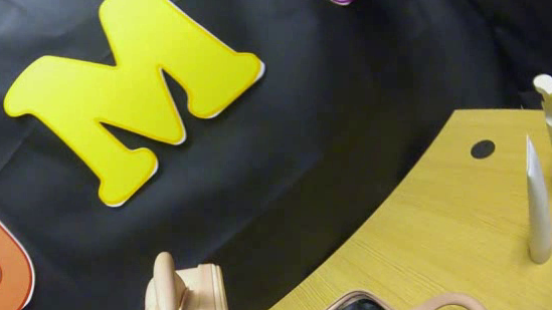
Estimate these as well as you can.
Estimate the camera's range to the surface at [57, 196]. about 39 cm
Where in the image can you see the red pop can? not visible
How far is the surface at [109, 232] from the wooden table located at [433, 229]? about 51 cm
